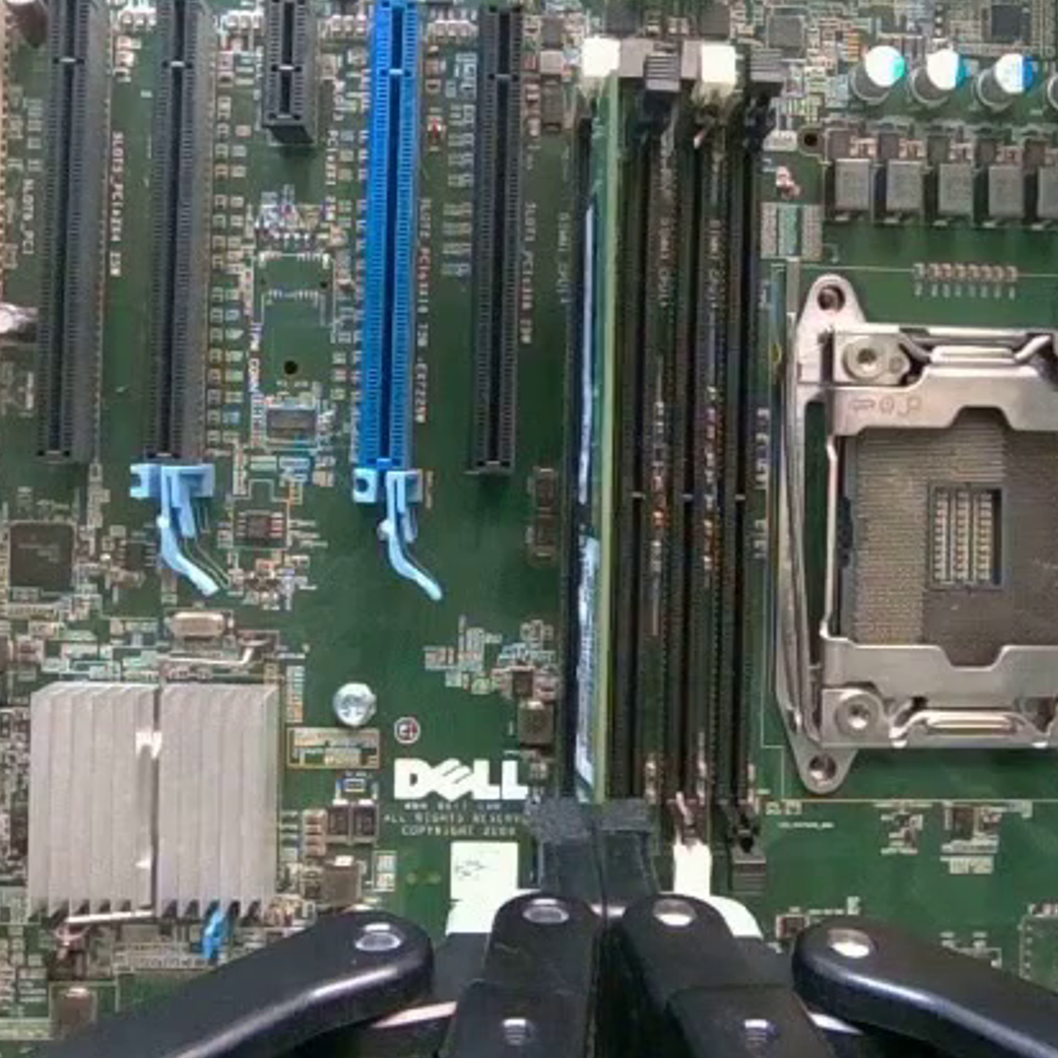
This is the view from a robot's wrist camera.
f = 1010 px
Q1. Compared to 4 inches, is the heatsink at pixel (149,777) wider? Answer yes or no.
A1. no

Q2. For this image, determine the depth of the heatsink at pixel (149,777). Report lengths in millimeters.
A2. Approximately 190 millimeters.

